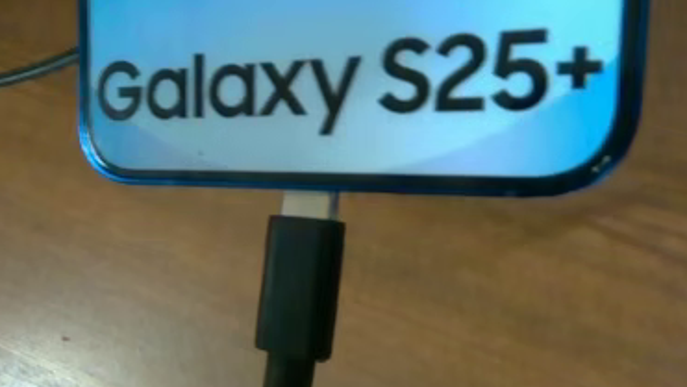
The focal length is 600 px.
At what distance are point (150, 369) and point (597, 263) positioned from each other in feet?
0.824

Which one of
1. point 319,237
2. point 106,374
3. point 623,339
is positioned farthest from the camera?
point 106,374

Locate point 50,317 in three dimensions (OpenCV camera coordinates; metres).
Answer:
(-0.192, 0.081, 0.373)

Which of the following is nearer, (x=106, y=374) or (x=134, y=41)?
(x=134, y=41)

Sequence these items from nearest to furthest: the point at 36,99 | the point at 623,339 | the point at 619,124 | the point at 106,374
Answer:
the point at 619,124, the point at 623,339, the point at 106,374, the point at 36,99

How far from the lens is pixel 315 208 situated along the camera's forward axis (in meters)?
0.090

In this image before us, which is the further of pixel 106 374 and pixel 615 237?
pixel 106 374

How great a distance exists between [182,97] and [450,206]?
252 millimetres

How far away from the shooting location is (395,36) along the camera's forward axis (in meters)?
0.074

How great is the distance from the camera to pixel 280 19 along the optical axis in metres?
0.078

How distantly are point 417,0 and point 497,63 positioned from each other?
0.040 feet

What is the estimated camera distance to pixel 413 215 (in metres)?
0.327

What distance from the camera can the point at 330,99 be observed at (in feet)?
0.253

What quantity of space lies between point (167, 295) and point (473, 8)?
32.0 cm

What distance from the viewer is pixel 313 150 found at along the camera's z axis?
7.8 centimetres

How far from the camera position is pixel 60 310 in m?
0.373

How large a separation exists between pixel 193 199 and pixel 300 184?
0.298 meters

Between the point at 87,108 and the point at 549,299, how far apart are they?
0.854 ft

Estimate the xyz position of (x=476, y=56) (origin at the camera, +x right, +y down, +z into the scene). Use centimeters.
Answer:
(1.5, -1.5, 7.1)

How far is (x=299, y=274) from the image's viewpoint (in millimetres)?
90

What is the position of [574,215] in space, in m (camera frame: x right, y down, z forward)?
(0.112, 0.011, 0.306)

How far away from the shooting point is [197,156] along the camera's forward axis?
8.4 cm

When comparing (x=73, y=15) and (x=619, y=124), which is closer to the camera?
(x=619, y=124)
